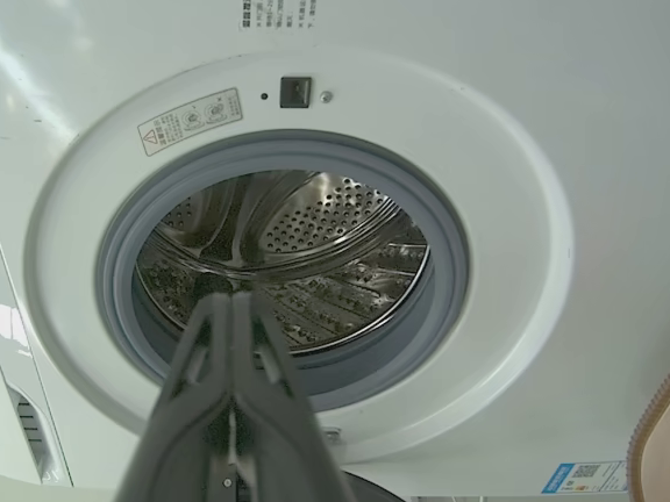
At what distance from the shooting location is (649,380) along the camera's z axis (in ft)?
2.069

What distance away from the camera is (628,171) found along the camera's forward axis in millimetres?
479

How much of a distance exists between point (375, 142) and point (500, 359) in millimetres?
279

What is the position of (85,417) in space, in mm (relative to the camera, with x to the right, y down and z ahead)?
(-269, 180, 580)

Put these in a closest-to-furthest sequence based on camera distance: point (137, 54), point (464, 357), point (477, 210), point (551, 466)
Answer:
point (137, 54)
point (477, 210)
point (464, 357)
point (551, 466)

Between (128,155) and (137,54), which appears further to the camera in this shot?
(128,155)

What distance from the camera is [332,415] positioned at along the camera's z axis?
64.1cm

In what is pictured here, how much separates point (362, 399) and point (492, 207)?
256mm

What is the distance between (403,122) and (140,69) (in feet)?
0.632

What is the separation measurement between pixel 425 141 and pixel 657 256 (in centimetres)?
23.0

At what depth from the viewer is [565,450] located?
0.695 m

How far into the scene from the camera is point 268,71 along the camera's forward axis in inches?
15.96

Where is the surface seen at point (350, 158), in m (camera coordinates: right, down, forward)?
(0.009, -0.071, 0.455)

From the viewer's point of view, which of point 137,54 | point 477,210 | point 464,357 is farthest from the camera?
point 464,357

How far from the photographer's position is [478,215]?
0.504m

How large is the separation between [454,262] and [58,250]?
1.130 ft

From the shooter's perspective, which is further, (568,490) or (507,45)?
(568,490)

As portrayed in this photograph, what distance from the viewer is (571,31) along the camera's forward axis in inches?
16.01

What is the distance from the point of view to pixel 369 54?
1.310ft

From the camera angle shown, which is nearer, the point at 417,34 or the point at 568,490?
the point at 417,34

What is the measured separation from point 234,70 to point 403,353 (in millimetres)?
335

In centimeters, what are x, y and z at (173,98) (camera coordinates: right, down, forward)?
(-11.5, -11.0, 40.2)

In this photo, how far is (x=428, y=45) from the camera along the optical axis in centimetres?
39.6
